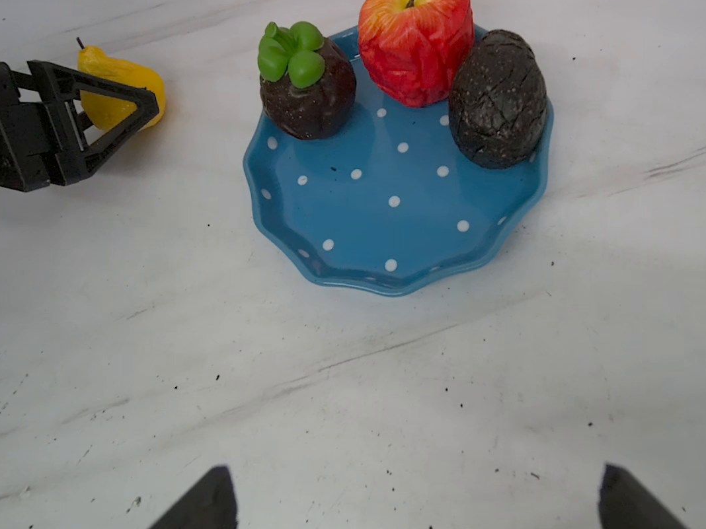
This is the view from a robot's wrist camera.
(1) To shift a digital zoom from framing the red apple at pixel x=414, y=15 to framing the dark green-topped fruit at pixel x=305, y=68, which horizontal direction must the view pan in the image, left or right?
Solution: left
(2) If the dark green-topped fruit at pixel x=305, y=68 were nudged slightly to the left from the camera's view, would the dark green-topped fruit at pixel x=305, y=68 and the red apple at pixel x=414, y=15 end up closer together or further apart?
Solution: further apart
